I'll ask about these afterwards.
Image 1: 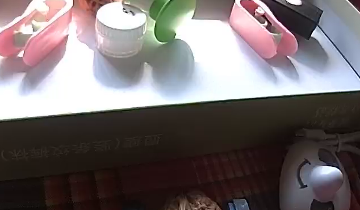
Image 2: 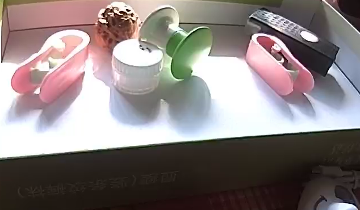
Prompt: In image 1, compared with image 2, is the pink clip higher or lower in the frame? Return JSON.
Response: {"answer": "higher"}

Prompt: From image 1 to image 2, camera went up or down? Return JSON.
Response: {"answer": "up"}

